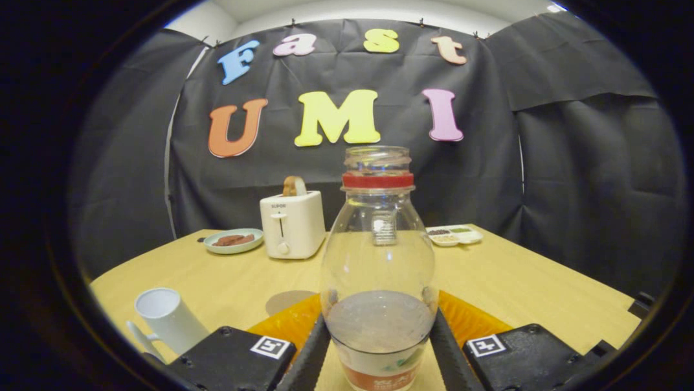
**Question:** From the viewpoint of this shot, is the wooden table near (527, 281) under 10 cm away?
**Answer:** No

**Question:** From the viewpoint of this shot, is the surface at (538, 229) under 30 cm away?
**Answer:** No

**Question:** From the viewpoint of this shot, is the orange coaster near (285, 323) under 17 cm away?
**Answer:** Yes

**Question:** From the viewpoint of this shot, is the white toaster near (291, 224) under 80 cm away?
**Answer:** Yes

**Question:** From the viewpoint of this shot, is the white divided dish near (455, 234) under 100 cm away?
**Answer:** Yes

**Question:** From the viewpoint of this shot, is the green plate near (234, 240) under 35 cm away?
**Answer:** No

